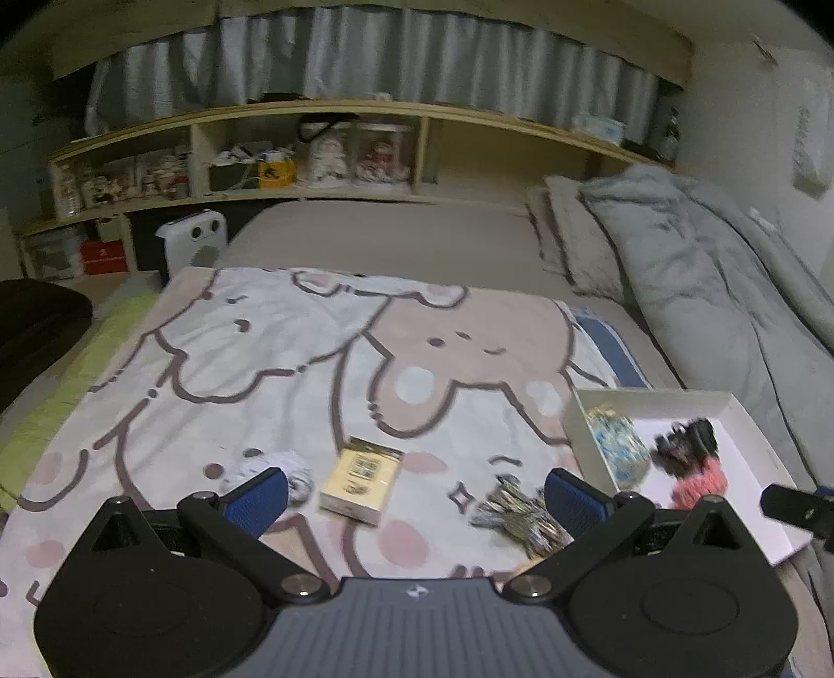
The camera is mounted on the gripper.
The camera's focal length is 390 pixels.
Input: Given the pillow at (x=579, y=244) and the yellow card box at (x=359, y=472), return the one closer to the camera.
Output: yellow card box
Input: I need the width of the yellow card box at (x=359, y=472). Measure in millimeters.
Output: 52
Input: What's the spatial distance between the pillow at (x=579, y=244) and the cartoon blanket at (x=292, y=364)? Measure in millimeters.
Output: 691
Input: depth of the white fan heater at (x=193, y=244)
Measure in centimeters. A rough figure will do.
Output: 93
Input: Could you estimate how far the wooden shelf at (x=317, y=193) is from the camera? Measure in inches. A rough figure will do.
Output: 41
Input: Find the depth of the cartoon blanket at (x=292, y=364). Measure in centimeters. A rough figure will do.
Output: 47
